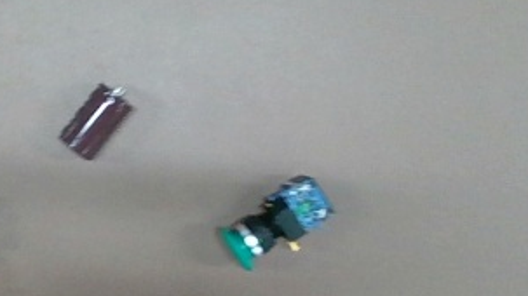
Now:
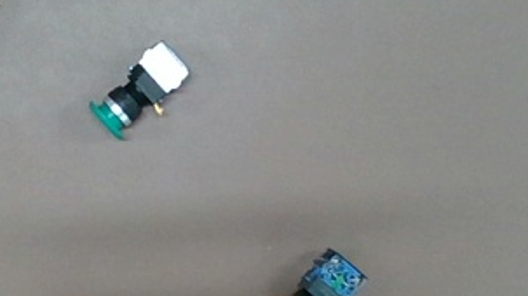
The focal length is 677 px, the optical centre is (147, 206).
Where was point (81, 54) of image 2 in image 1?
[217, 174]
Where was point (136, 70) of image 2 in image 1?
[276, 201]
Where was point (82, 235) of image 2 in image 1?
out of view
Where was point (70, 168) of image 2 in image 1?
[186, 288]
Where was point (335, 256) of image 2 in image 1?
out of view
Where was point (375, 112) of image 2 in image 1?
[510, 273]
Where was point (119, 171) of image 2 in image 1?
out of view
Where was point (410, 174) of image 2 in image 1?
out of view
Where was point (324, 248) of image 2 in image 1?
out of view
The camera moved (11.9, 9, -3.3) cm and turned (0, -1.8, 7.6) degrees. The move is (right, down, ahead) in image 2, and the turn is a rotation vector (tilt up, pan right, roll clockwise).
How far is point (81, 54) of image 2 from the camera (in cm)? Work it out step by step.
Match in image 1: (217, 174)
Lens distortion: small
Without the rotation = (217, 174) rotated by (0, 1.8, -7.6) degrees = (234, 163)
Shift in x = 234 - 81 = 153 px
Pixels from centre = 234 - 147 = 87 px
Depth = (focal length * move right - pixels from centre * move ahead) / shift = (677 * 11.9 - 87 * (-3.3)) / 153 = (8056.3 - (-287.1)) / 153 = 8343.4 / 153 = 54.5 cm
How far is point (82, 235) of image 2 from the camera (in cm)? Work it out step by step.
Match in image 1: out of view, so can't triangulate
Estimated depth: about 56.6 cm
